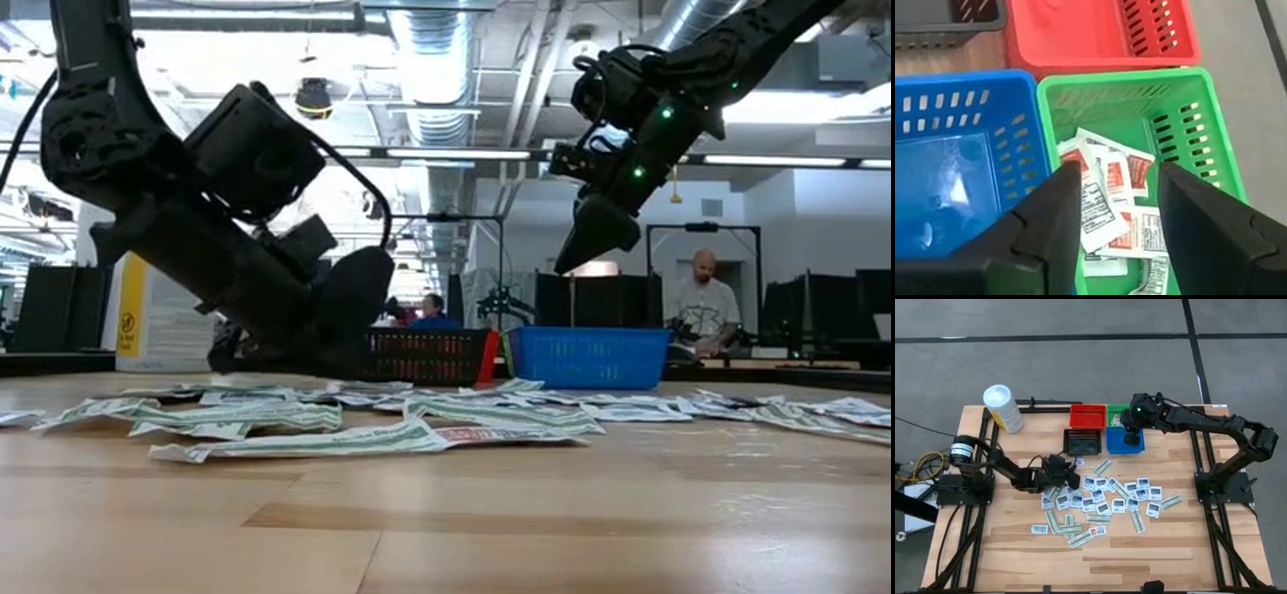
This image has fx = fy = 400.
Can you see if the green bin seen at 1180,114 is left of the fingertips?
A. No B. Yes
A. No
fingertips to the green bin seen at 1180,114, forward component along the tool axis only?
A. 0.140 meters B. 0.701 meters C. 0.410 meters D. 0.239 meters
A. 0.140 meters
